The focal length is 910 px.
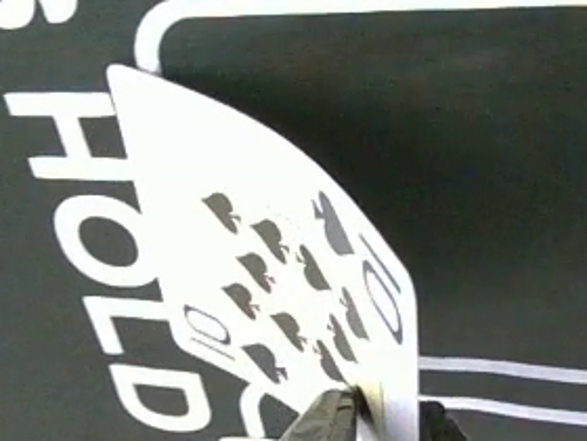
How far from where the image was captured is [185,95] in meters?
0.156

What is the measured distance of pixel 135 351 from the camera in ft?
0.660

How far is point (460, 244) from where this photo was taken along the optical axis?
0.503 feet

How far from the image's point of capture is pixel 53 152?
0.179m

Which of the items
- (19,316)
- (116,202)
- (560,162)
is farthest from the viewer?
(19,316)

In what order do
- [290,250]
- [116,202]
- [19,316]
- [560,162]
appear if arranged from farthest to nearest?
[19,316] → [116,202] → [290,250] → [560,162]

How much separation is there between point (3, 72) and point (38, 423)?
3.75 inches

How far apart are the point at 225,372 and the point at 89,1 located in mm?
79

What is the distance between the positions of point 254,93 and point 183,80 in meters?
0.013

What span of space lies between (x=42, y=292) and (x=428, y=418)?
10.5cm

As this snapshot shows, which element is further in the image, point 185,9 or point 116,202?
point 116,202

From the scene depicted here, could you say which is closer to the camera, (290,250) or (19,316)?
(290,250)

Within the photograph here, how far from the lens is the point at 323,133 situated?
0.153 m

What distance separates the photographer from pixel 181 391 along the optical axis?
0.663ft

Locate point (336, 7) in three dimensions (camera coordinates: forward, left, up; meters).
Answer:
(0.141, -0.007, 0.032)

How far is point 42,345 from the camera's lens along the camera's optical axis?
212 mm

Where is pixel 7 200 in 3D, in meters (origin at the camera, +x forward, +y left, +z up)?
(0.191, 0.057, 0.003)

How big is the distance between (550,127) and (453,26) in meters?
0.021

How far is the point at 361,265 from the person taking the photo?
0.139 meters

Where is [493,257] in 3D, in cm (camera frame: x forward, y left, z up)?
(15.2, -3.4, -0.6)

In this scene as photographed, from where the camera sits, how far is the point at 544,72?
133 mm
